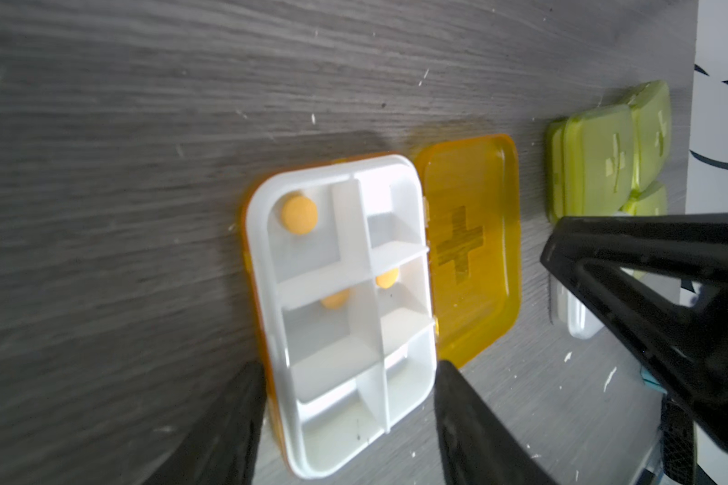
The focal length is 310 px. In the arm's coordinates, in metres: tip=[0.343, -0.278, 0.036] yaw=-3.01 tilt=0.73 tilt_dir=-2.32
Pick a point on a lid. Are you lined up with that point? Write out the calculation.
Lid: at (469, 171)
Where the gripper would land if it went straight down: (341, 381)
Error right in the picture ~ 0.078 m
Error up in the picture ~ 0.065 m
Picture right, in the arm's axes = (cos(yaw), sin(yaw)) = (cos(-3.01), sin(-3.01)) = (-0.991, -0.131)
Picture up, in the arm's axes = (-sin(yaw), cos(yaw)) = (0.131, -0.991)
Move = error right * picture right + error up * picture up = 0.078 * (-0.991, -0.131) + 0.065 * (0.131, -0.991) = (-0.069, -0.075) m
New position = tip + move = (0.343, -0.278) + (-0.069, -0.075) = (0.274, -0.353) m
Distance to move = sqrt((-0.069)**2 + (-0.075)**2) = 0.102 m
Lined up (within 0.02 m)? 0.102 >= 0.02, so no
